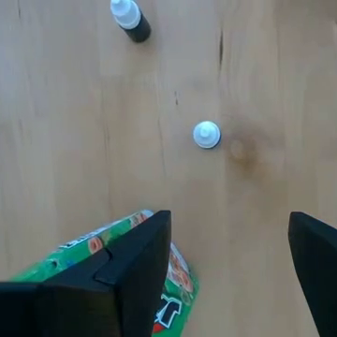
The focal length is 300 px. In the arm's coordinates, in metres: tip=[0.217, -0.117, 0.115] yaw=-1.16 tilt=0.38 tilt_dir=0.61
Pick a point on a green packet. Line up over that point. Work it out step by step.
Green packet: pixel (179, 292)
Going straight down, the gripper lands at: (228, 200)
Error right in the image ≈ -0.032 m
Error up in the image ≈ -0.057 m
Image right, in the arm's axes = (cos(yaw), sin(yaw)) = (cos(-1.16), sin(-1.16)) = (0.399, -0.917)
Image up, in the arm's axes = (-sin(yaw), cos(yaw)) = (0.917, 0.399)
Move = error right · image right + error up · image up = -0.032 · (0.399, -0.917) + (-0.057) · (0.917, 0.399) = (-0.065, 0.007) m
Goal = tip + move = (0.217, -0.117) + (-0.065, 0.007) = (0.152, -0.110) m
Distance to move = √((-0.065)² + 0.007²) = 0.065 m
Lined up already (within 0.02 m)? 0.065 ≥ 0.02, so no
